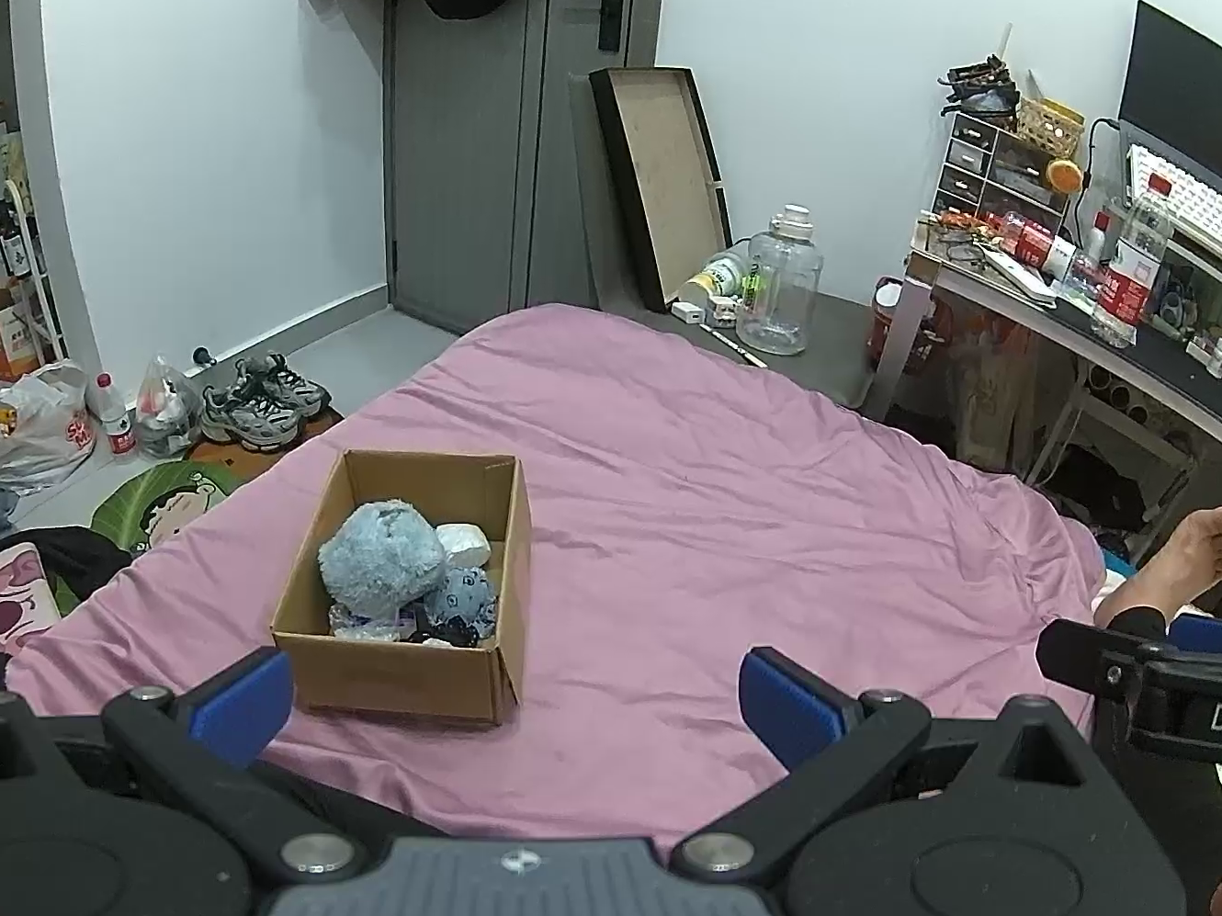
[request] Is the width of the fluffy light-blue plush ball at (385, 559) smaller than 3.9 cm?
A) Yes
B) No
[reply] B)
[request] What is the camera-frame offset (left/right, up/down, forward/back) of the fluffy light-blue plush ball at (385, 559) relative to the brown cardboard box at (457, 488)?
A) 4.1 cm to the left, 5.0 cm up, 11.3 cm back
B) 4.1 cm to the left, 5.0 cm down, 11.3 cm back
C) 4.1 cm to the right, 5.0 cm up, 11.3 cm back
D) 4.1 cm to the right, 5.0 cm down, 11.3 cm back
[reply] B)
